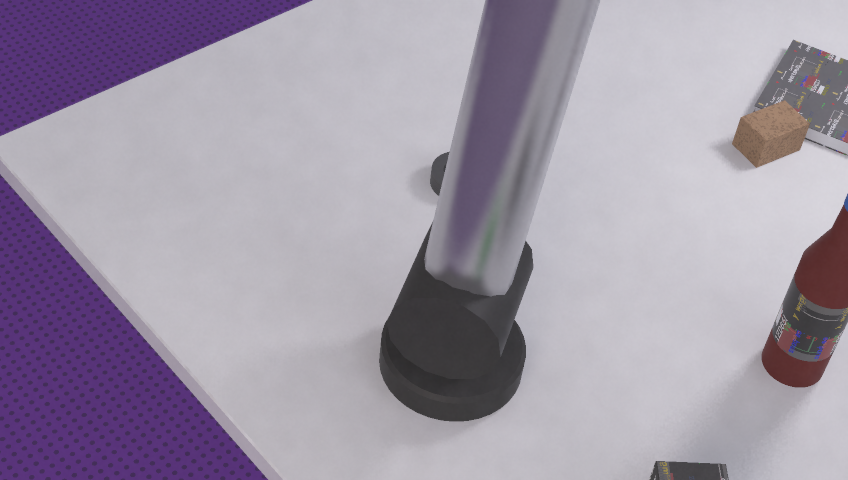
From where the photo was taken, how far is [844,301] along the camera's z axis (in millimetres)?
1252

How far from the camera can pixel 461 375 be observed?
1240 mm

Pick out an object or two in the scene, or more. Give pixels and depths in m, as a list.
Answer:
- box (770, 133): 1.524 m

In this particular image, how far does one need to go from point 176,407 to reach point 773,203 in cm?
101.5

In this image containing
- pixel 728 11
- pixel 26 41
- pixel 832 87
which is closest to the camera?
pixel 832 87

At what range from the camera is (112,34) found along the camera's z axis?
2712mm

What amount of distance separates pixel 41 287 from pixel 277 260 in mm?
998

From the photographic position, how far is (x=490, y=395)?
49.77 inches

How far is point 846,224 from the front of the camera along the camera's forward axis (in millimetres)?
1208

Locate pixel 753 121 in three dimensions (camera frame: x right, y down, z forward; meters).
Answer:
(0.355, -0.128, 1.535)

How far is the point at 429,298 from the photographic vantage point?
1.182 meters

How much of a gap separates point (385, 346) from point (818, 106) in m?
0.620

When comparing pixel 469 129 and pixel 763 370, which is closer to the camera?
pixel 469 129

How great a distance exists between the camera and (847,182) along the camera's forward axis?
154.2cm

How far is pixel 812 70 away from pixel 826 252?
18.36 inches

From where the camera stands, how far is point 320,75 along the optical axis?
1.588m

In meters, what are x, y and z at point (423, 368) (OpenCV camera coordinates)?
(0.000, 0.113, 1.250)

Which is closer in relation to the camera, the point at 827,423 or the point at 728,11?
the point at 827,423
